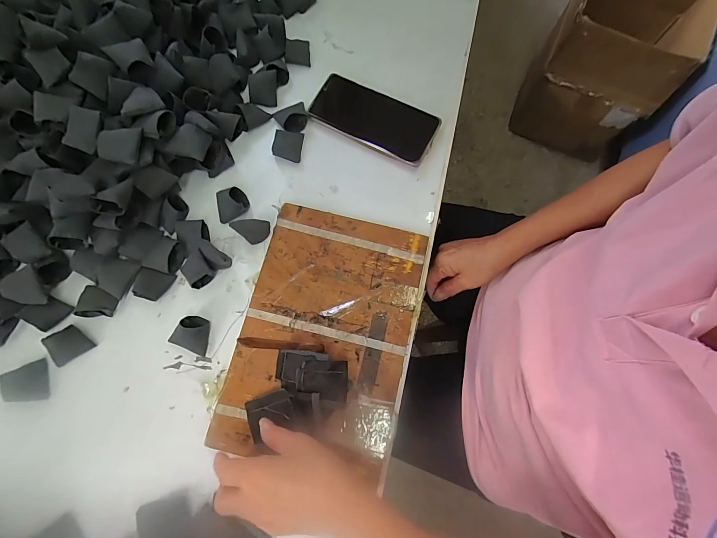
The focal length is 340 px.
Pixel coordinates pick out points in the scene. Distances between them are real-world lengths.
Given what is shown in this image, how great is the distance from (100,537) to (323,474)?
0.836 ft

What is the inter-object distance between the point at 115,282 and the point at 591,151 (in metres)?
1.414

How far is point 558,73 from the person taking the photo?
3.367 feet

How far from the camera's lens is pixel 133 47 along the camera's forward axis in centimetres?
38.6

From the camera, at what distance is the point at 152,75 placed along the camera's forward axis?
1.301 feet

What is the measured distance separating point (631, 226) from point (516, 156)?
3.840 feet

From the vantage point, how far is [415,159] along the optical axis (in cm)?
42.4

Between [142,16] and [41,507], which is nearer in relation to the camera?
[41,507]

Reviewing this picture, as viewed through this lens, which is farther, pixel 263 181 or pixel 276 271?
pixel 263 181

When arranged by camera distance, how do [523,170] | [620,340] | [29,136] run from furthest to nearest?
[523,170] > [29,136] > [620,340]

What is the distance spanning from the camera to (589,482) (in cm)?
22.5

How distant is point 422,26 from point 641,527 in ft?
2.126

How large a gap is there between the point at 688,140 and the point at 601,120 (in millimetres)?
1059

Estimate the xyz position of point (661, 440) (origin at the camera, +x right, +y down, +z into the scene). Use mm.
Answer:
(171, 97, 195)

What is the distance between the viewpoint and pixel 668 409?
193 millimetres

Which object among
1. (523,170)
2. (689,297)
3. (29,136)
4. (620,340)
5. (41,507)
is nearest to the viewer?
(689,297)

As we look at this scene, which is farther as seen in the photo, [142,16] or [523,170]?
[523,170]

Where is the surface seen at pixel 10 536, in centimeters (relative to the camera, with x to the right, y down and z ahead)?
(-33.4, 25.7, 33.0)

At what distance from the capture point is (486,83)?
4.473 ft

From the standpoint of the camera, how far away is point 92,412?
1.216 feet

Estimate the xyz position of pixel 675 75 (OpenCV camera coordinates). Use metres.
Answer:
(0.842, -0.515, 0.917)

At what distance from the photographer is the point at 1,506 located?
0.342 metres

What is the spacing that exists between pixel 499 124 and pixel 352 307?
1.225 metres
